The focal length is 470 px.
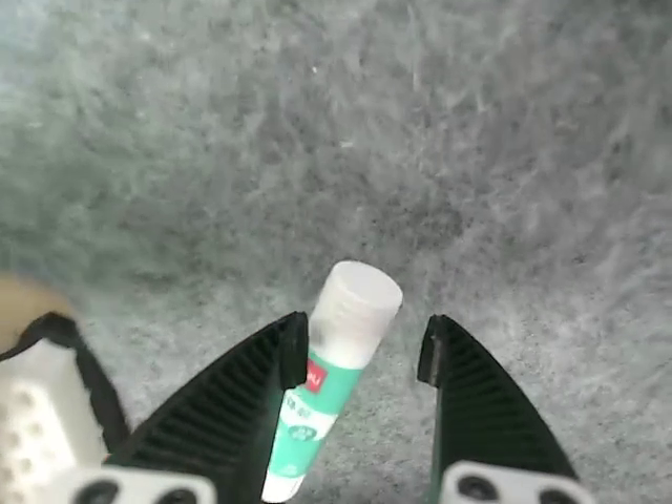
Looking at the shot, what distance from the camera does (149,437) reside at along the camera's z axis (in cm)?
8.6

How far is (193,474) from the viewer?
7.9 cm

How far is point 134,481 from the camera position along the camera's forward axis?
72mm

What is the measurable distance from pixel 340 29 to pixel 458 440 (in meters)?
0.090

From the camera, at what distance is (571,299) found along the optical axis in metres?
0.140

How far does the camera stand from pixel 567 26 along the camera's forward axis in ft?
0.353

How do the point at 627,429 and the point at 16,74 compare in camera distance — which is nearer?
the point at 16,74

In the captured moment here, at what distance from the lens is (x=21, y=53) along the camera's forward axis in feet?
0.360

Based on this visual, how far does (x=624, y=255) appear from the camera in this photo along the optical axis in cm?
13.4

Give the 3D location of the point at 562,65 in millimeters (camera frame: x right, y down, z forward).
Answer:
(51, -44, 112)

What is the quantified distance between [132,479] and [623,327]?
137 mm

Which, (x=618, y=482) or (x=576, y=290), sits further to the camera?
(x=618, y=482)

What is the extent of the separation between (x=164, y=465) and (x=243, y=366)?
29mm

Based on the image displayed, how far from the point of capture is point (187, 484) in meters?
0.075

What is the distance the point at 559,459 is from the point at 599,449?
0.101 metres

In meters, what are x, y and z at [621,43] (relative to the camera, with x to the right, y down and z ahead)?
(0.064, -0.049, 0.110)

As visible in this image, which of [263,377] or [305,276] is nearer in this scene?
[263,377]
